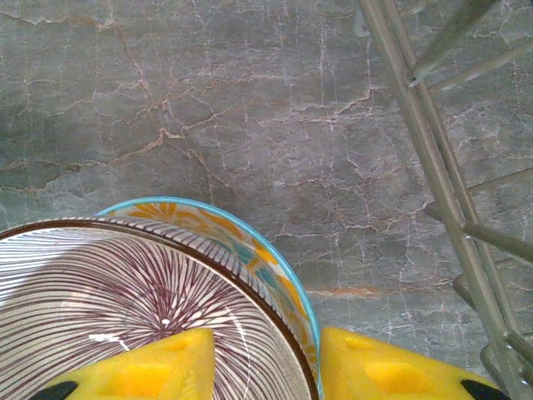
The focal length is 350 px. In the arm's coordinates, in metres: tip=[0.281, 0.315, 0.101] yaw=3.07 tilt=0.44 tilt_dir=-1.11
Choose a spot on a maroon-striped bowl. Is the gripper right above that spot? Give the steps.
Maroon-striped bowl: at (77, 291)
Spot straight below the gripper: (306, 268)
Error right in the image ~ -0.075 m
Error up in the image ~ 0.003 m
Image right, in the arm's axes = (cos(yaw), sin(yaw)) = (cos(3.07), sin(3.07)) = (-0.997, 0.072)
Image up, in the arm's axes = (-sin(yaw), cos(yaw)) = (-0.072, -0.997)
Move = error right * image right + error up * image up = -0.075 * (-0.997, 0.072) + 0.003 * (-0.072, -0.997) = (0.075, -0.008) m
New position = tip + move = (0.281, 0.315) + (0.075, -0.008) = (0.356, 0.307) m
Distance to move = sqrt(0.075**2 + (-0.008)**2) = 0.075 m
Lined up (within 0.02 m)? 0.075 >= 0.02, so no
